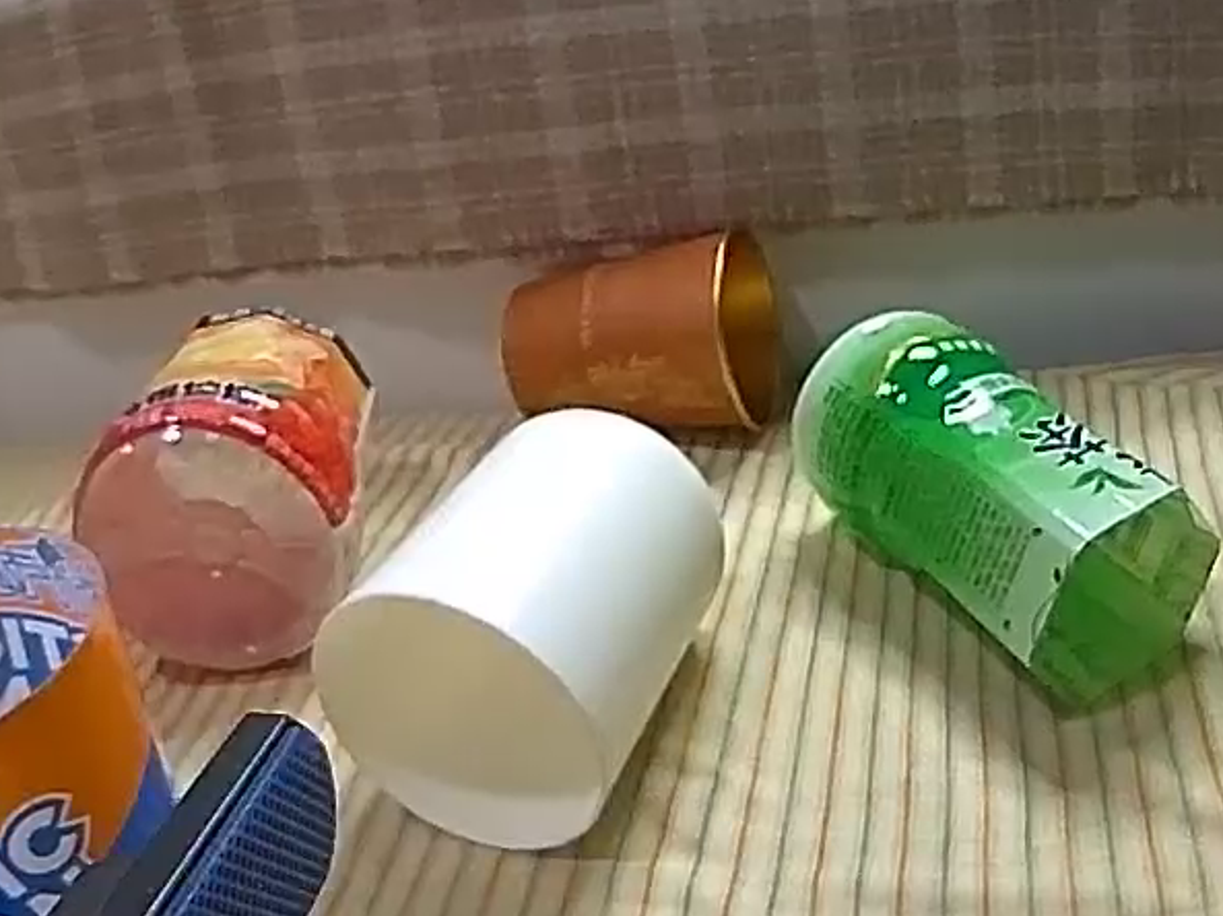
Question: open gripper how much for the white cup at x=487, y=677?
Answer: 6.8 cm

Question: Length of the white cup at x=487, y=677?
Answer: 10.9 cm

Question: Give me the depth of the copper cup at x=671, y=333.
Answer: 40.7 cm

